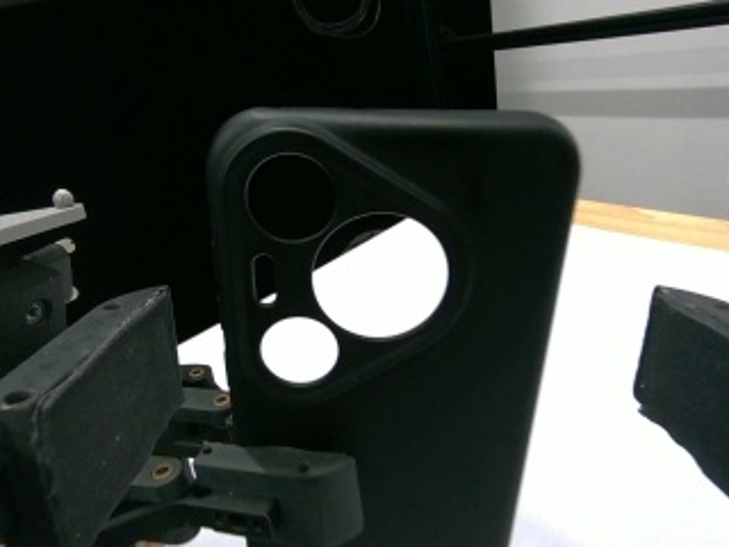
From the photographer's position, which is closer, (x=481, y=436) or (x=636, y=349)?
(x=481, y=436)

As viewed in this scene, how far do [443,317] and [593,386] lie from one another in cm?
24.9

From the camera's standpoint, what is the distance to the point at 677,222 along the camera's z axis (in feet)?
1.601

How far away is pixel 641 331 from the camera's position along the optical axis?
1.108 ft

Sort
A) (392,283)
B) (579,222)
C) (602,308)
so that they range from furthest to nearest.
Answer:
(579,222) → (392,283) → (602,308)

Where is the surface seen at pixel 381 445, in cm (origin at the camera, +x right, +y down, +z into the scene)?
(0.4, 3.9, 11.1)

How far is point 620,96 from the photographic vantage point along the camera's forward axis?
138.9cm

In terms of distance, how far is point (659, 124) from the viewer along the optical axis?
1.346 m

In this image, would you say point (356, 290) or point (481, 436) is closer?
point (481, 436)

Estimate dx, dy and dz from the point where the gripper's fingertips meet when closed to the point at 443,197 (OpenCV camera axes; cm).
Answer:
(0.7, -2.1, -2.1)

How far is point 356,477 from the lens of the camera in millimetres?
108

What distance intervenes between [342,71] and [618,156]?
33.69 inches

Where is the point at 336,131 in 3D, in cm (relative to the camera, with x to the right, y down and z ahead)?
(-0.5, -2.6, 8.9)

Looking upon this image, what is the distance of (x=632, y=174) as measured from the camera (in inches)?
57.60

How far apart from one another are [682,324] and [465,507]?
7.0 centimetres

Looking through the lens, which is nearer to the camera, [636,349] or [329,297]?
[636,349]

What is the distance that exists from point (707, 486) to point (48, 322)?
11.33 inches

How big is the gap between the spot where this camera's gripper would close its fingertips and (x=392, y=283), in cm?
35.6

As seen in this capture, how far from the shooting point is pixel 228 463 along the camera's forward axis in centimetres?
10.9

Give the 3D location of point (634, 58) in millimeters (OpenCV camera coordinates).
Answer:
(723, -577, 1321)

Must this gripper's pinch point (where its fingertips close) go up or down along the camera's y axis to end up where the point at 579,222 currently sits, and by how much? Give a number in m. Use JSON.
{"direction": "up", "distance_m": 0.061}

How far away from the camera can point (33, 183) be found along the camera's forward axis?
3.389 ft

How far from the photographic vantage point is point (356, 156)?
0.089 meters

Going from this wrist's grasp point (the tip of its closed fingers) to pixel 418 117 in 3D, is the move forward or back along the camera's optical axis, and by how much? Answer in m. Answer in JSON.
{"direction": "back", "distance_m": 0.023}

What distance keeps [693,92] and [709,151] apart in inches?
6.31

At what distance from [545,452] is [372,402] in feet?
0.668

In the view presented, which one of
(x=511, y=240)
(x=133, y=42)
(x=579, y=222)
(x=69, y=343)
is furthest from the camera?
(x=133, y=42)
